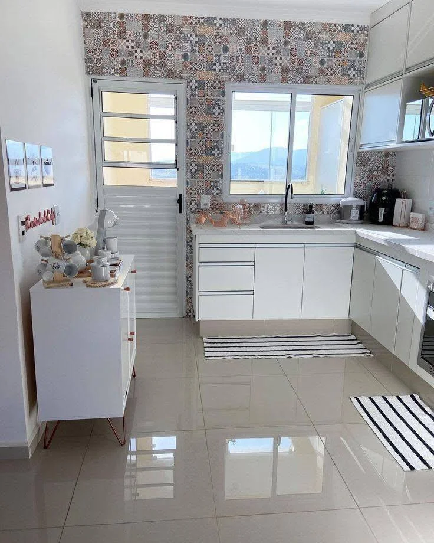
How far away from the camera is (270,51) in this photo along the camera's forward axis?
151 inches

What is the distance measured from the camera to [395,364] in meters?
3.21

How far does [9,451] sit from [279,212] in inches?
117

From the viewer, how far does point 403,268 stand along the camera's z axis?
2.95m

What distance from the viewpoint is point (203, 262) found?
360cm

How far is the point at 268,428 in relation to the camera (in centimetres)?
251

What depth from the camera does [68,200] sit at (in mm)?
3039

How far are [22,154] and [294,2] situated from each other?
2.76m

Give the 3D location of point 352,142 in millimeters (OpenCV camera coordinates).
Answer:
(1298, -1231, 4125)

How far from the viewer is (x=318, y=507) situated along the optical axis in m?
1.92

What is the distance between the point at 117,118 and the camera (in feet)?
12.8

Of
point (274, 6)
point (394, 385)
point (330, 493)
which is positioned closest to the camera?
point (330, 493)

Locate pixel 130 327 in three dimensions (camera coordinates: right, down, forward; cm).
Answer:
(-55, 35, 273)

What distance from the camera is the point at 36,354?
84.6 inches

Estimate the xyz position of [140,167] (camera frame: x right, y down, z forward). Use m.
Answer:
(-0.71, -0.96, 3.97)

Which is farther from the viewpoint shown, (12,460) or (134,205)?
(134,205)

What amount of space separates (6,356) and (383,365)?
8.71 feet

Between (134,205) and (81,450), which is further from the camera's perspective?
(134,205)

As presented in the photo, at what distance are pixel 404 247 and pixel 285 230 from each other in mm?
1013

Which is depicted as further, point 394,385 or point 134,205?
point 134,205

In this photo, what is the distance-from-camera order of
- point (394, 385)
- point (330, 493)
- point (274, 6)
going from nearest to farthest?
1. point (330, 493)
2. point (394, 385)
3. point (274, 6)

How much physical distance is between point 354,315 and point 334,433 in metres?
1.51

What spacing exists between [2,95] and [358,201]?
307 cm
